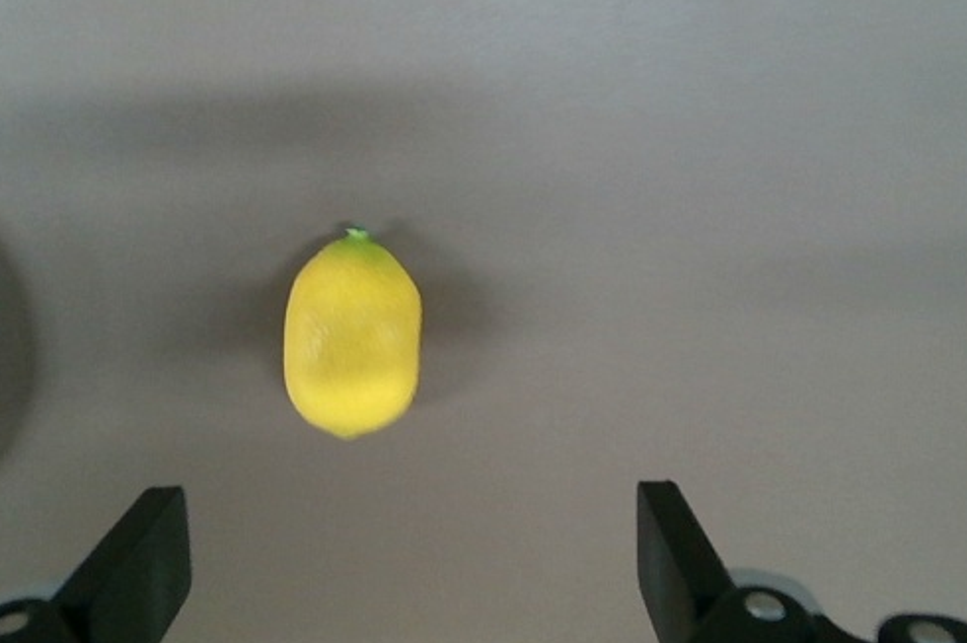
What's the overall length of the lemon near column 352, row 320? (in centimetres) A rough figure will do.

Approximately 9 cm

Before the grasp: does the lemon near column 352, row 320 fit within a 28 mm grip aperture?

No

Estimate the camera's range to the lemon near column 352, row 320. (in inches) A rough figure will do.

Approximately 13 in

